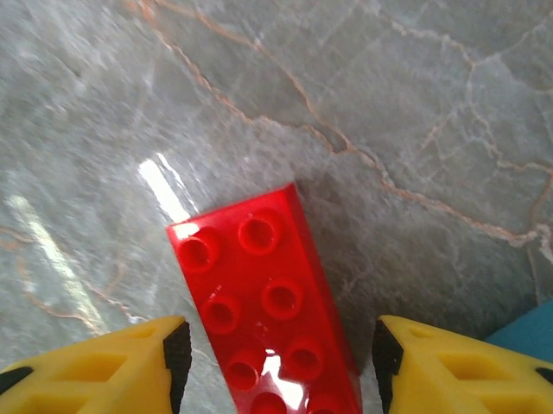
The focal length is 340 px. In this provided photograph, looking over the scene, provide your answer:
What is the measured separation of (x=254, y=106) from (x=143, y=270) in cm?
6.3

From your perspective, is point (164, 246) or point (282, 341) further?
point (164, 246)

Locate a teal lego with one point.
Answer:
[529, 341]

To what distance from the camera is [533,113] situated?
82mm

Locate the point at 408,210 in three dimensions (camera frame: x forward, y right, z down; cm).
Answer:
(9.1, 3.5, 0.2)

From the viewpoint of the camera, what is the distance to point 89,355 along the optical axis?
0.069 metres

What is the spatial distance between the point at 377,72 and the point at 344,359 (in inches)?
2.93

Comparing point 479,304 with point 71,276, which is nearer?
point 479,304

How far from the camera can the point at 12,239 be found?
11.6 cm

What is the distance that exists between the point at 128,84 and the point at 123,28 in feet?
0.051

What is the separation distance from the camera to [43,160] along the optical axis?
0.108 meters

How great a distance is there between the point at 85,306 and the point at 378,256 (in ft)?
0.325

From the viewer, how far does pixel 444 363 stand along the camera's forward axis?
70 millimetres

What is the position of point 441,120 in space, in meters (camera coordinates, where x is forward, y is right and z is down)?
(0.086, 0.041, -0.022)

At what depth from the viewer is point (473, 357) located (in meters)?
0.069

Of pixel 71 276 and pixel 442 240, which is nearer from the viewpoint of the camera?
pixel 442 240

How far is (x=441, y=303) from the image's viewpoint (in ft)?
0.309

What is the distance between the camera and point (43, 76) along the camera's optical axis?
0.103 meters

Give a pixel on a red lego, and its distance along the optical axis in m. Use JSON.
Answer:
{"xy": [267, 310], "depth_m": 0.079}
